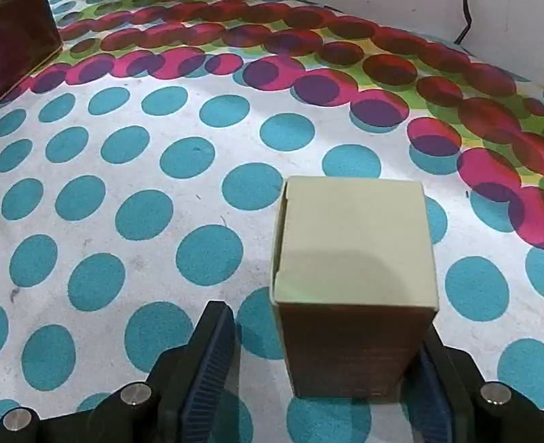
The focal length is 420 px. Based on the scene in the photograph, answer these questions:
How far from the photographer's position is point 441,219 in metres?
0.148

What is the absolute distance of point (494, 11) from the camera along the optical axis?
0.632ft

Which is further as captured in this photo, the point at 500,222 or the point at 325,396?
the point at 500,222

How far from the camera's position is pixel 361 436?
4.17 inches

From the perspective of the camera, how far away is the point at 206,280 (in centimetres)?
14.1

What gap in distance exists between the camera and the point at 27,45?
0.756ft

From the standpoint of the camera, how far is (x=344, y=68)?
0.692 ft

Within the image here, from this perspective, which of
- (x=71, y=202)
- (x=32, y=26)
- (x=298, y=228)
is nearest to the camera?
(x=298, y=228)

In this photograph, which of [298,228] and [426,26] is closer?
[298,228]

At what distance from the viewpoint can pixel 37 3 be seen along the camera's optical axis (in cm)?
22.2

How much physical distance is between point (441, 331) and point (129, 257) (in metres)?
0.112

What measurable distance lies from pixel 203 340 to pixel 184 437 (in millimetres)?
31

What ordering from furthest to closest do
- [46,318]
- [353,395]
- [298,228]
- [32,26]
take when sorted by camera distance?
[32,26], [46,318], [353,395], [298,228]

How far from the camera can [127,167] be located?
17.8 centimetres

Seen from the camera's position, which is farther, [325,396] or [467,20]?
[467,20]

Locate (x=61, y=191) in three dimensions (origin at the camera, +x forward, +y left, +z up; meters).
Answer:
(0.173, 0.096, 0.013)

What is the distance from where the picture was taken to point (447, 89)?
0.643 feet

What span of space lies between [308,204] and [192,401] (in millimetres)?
48

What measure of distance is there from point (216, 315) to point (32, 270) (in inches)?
3.48

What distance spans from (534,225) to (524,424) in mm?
106

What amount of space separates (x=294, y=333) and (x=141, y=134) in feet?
0.480

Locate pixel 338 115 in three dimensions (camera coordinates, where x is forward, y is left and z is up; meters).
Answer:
(0.187, -0.030, 0.049)

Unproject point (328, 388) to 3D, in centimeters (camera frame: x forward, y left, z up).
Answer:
(10.4, -1.4, -4.4)
